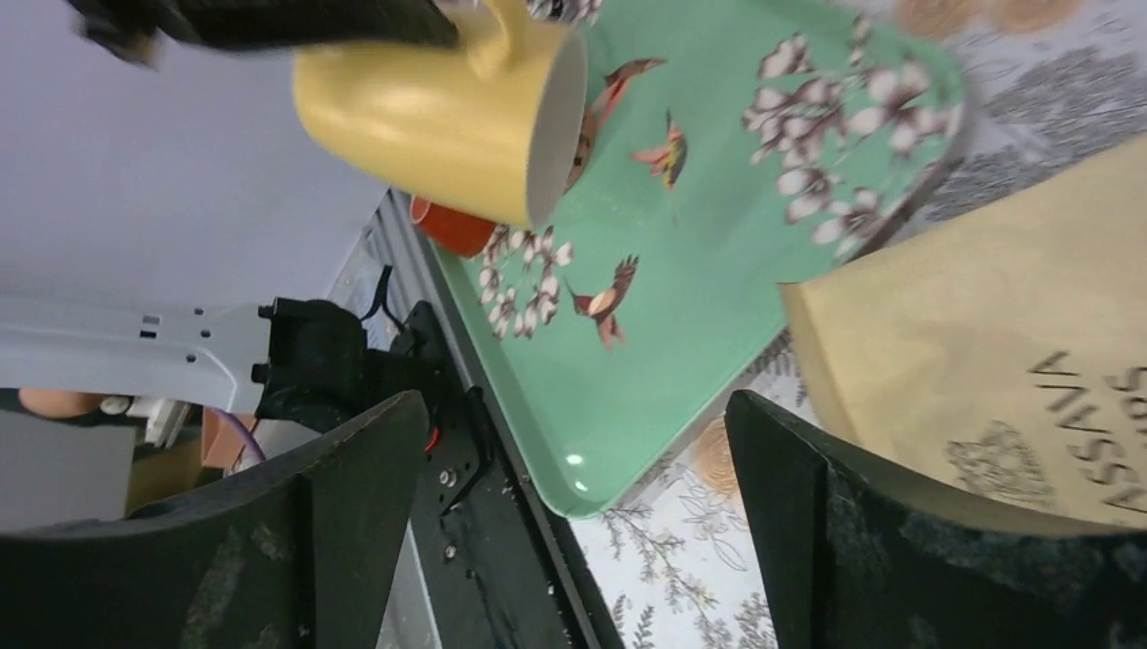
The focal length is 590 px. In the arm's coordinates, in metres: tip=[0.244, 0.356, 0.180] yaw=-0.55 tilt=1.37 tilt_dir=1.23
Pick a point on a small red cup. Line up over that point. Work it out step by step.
Small red cup: pixel (460, 230)
Going straight down, the gripper lands at: (842, 477)
Offset right in the image ~ -0.261 m
Offset up in the image ~ 0.228 m
Image right, in the arm's axes = (cos(yaw), sin(yaw)) = (cos(-0.55), sin(-0.55)) = (0.853, -0.523)
Image up, in the arm's axes = (-sin(yaw), cos(yaw)) = (0.523, 0.853)
Move = offset right * image right + offset up * image up = -0.261 * (0.853, -0.523) + 0.228 * (0.523, 0.853) = (-0.103, 0.331) m
Goal = tip + move = (0.244, 0.356) + (-0.103, 0.331) = (0.141, 0.687) m
Distance to move = sqrt((-0.103)**2 + 0.331**2) = 0.347 m
Lined up before moving (within 0.02 m)? 0.347 >= 0.02, so no
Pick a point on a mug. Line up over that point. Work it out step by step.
Mug: pixel (452, 121)
Going straight down, the gripper lands at: (842, 477)
Offset right in the image ~ -0.043 m
Offset up in the image ~ 0.108 m
Image right, in the arm's axes = (cos(yaw), sin(yaw)) = (cos(-0.55), sin(-0.55)) = (0.853, -0.523)
Image up, in the arm's axes = (-sin(yaw), cos(yaw)) = (0.523, 0.853)
Move = offset right * image right + offset up * image up = -0.043 * (0.853, -0.523) + 0.108 * (0.523, 0.853) = (0.020, 0.115) m
Goal = tip + move = (0.244, 0.356) + (0.020, 0.115) = (0.264, 0.471) m
Distance to move = sqrt(0.020**2 + 0.115**2) = 0.117 m
Lined up before moving (within 0.02 m)? 0.117 >= 0.02, so no
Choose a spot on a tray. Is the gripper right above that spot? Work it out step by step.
Tray: pixel (778, 111)
Going straight down, the gripper lands at: (842, 477)
Offset right in the image ~ 0.006 m (as if seen from straight overhead; perspective puts the point's pixel left of the landing spot)
Offset up in the image ~ 0.194 m
Image right, in the arm's axes = (cos(yaw), sin(yaw)) = (cos(-0.55), sin(-0.55)) = (0.853, -0.523)
Image up, in the arm's axes = (-sin(yaw), cos(yaw)) = (0.523, 0.853)
Move = offset right * image right + offset up * image up = 0.006 * (0.853, -0.523) + 0.194 * (0.523, 0.853) = (0.107, 0.162) m
Goal = tip + move = (0.244, 0.356) + (0.107, 0.162) = (0.351, 0.518) m
Distance to move = sqrt(0.107**2 + 0.162**2) = 0.194 m
Lined up (within 0.02 m)? 0.194 >= 0.02, so no
